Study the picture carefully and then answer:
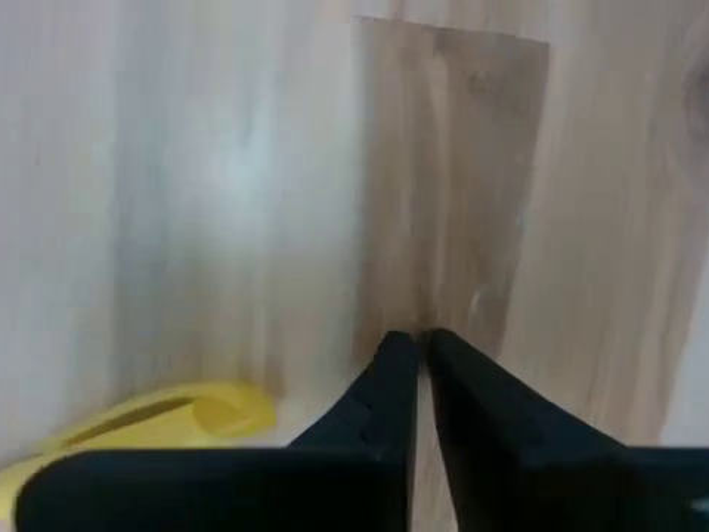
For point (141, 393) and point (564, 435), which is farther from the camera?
point (141, 393)

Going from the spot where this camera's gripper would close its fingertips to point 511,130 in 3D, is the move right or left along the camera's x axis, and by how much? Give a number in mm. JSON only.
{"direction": "right", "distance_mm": 19}

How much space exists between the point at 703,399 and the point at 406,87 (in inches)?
4.16

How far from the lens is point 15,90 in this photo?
0.342 feet

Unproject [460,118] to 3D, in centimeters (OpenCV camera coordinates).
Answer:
(2.3, -3.2, 10.4)

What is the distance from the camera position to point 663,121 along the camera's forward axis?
0.338 ft

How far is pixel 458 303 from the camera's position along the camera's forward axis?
0.365ft

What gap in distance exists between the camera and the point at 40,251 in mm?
109

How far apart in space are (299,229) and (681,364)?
99 millimetres

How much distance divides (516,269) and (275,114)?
0.211 ft

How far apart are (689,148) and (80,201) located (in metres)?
0.136

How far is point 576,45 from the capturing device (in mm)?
101

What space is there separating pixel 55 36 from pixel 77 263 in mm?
48

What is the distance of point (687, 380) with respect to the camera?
114 millimetres

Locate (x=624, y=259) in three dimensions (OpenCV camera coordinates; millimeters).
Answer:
(63, -2, 109)

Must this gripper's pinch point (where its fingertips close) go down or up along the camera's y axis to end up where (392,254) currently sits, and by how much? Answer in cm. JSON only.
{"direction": "up", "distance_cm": 2.3}

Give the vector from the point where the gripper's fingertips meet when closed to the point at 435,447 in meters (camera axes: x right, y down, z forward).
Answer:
(0.004, 0.025, 0.009)

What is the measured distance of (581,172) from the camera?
4.16 inches

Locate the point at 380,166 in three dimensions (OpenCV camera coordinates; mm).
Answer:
(6, -22, 106)

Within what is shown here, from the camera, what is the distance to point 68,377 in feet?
0.373

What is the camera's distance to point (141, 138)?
4.13 inches

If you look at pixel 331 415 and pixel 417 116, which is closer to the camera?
pixel 331 415

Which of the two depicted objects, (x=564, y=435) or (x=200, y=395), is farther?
(x=200, y=395)

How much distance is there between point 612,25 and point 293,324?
0.316 feet

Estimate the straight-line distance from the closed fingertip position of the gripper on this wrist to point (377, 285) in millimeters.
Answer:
19
